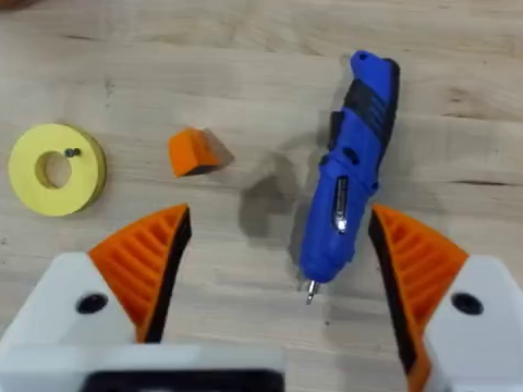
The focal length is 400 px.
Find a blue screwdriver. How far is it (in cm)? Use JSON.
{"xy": [362, 124], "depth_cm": 34.2}
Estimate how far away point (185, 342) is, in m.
0.405
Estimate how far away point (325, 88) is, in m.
0.378
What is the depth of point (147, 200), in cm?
39.8
